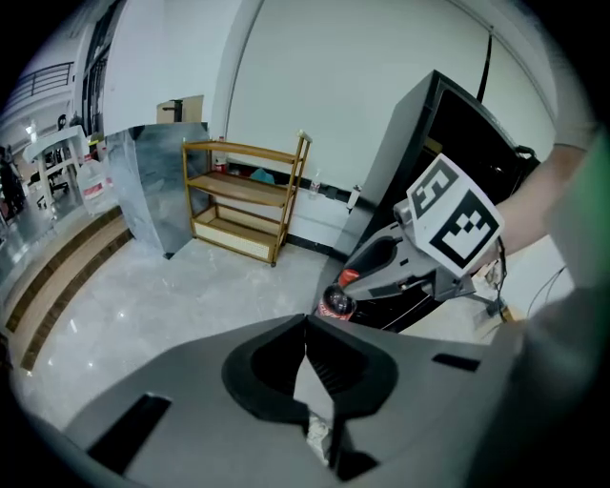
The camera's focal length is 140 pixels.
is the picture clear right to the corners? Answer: no, the corners are black and the edges look warped and blurry.
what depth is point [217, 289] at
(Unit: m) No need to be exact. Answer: 0.75 m
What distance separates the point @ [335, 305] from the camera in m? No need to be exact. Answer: 0.19 m
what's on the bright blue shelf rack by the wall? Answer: the rack is actually tan or gold, not blue, and it's mostly empty.
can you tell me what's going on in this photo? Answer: a fisheye view over a gray gripper shows someone's arm with a second gripper that has black and white square markers on it, in a room with a pale shiny floor, a shelf rack and a big dark cabinet.
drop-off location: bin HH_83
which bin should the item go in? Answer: it should go in bin HH_83.
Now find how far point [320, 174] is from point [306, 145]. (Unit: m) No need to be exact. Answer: 0.30 m
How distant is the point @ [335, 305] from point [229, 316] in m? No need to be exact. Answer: 0.70 m
